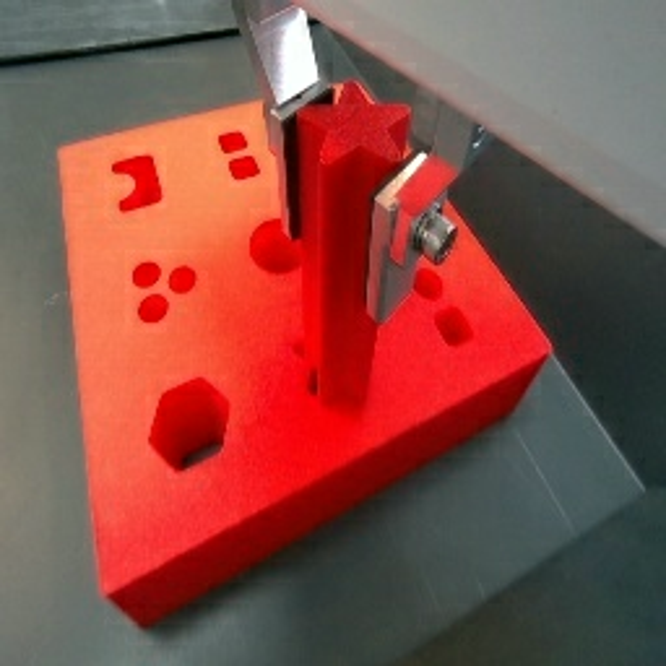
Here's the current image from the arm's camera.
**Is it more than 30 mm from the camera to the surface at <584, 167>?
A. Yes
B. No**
A.

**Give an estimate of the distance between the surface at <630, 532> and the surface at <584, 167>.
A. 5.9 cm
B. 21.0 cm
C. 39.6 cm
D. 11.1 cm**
B.

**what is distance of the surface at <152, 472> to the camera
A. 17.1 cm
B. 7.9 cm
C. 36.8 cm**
A.

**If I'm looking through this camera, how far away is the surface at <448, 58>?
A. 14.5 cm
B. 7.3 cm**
B.

